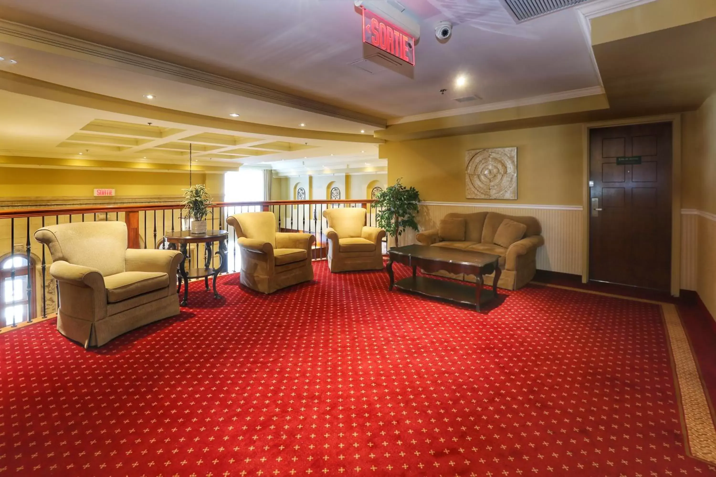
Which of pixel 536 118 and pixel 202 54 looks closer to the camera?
pixel 202 54

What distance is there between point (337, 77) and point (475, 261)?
2669 millimetres

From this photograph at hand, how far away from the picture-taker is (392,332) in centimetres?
349

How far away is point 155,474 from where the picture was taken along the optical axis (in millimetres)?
1745

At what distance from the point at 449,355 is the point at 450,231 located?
10.9 feet

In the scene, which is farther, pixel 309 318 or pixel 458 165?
pixel 458 165

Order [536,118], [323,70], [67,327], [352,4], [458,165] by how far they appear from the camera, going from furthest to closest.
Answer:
[458,165]
[536,118]
[323,70]
[67,327]
[352,4]

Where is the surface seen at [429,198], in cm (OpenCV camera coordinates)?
(138, -77, 716)

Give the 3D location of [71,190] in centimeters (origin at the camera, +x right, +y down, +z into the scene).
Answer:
(-845, -140, 1085)

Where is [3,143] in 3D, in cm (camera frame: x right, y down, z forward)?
(-742, -199, 770)

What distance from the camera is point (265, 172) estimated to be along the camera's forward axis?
1612 cm

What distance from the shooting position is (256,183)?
16375 millimetres

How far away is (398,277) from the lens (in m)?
5.74

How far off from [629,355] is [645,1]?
261cm

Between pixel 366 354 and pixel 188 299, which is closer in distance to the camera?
pixel 366 354

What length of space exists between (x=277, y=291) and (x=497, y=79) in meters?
3.78

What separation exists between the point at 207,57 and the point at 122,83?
1068 millimetres

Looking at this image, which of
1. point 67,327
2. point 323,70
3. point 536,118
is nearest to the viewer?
point 67,327

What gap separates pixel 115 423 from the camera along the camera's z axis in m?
2.12

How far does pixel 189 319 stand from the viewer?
3.78m

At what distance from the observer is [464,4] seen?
2699mm

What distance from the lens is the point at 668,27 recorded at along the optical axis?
2.34 m

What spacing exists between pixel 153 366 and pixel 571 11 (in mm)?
4137
